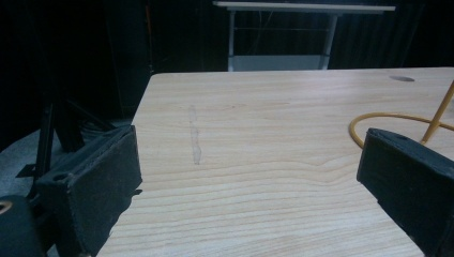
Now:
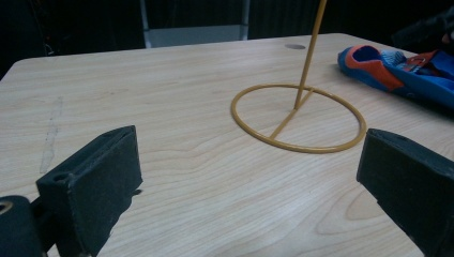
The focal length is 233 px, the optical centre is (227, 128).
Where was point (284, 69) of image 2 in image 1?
[396, 100]
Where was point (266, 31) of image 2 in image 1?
[346, 63]
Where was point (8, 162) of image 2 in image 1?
[169, 151]
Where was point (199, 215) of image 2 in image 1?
[347, 226]
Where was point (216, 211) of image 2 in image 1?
[364, 226]
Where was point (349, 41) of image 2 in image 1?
out of view
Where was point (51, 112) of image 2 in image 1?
[189, 117]
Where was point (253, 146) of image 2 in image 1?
hidden
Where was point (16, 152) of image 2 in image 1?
[173, 144]
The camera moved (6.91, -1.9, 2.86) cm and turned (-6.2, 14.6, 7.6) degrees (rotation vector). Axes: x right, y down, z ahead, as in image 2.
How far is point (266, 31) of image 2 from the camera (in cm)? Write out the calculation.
Same point in image 1: (346, 63)
Lens distortion: small
With the camera's turn undone = (346, 63) rotated by (6.2, -14.6, -7.6) degrees = (271, 31)
Disparity in x = 271 - 266 = 5 px, too small to triangulate
Depth ≈ 242.7 cm
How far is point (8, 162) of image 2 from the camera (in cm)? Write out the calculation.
Same point in image 1: (169, 151)
Lens distortion: small
With the camera's turn undone = (169, 151) rotated by (6.2, -14.6, -7.6) degrees = (103, 139)
Disparity in x = 103 - 8 = 95 px
Pixels from centre = 103 - 227 = -124 px
Depth = (focal length * move right - pixels from centre * move ahead) / disparity = (233 * 6.91 - (-124) * 2.86) / 95 = (1610.03 - (-354.64)) / 95 = 1964.67 / 95 = 20.7 cm
